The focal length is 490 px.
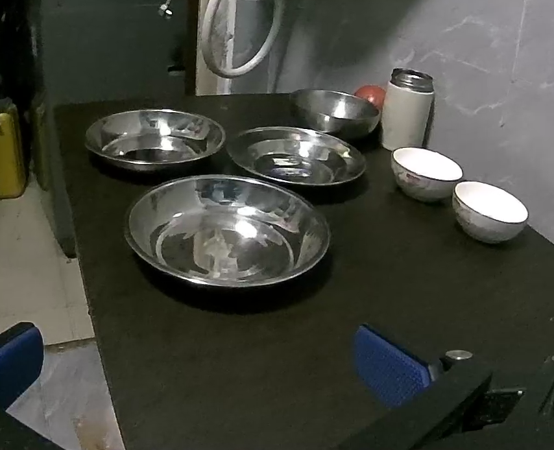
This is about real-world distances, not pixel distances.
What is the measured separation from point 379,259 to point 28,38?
1.339m

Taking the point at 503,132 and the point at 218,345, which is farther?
the point at 503,132

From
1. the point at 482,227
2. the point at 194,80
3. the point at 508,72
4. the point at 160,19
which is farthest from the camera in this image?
the point at 160,19

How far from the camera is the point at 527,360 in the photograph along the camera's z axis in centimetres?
32.9

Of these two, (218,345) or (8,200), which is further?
(8,200)

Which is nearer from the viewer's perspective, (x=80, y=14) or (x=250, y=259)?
(x=250, y=259)

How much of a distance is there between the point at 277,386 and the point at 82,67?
3.798ft

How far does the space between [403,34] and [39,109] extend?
1.092 m

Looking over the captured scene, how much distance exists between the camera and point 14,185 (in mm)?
1726

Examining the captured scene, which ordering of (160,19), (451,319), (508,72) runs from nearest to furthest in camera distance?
(451,319) < (508,72) < (160,19)

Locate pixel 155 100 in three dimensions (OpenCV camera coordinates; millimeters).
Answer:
(-184, -192, 711)

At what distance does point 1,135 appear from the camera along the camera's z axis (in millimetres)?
1586

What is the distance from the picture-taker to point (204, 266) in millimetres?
368

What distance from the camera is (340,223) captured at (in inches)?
18.48

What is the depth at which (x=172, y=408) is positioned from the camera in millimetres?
262

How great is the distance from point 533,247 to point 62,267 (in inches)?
54.43

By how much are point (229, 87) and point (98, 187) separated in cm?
63.7

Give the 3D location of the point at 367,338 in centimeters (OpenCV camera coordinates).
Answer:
(2.6, 3.2, 13.4)

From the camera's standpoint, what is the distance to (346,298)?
370 millimetres

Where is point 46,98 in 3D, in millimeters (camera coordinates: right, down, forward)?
(-626, -351, 1192)

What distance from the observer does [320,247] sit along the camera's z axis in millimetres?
378

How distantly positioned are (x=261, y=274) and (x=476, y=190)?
0.917 feet

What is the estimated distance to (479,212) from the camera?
1.468 ft
